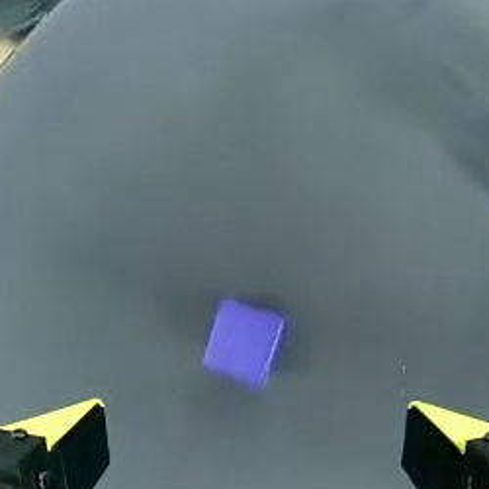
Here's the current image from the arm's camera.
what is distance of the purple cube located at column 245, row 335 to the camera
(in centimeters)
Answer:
Roughly 18.0 centimeters from the viewpoint.
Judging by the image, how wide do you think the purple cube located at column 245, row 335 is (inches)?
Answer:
I'd put it at 1.1 inches.
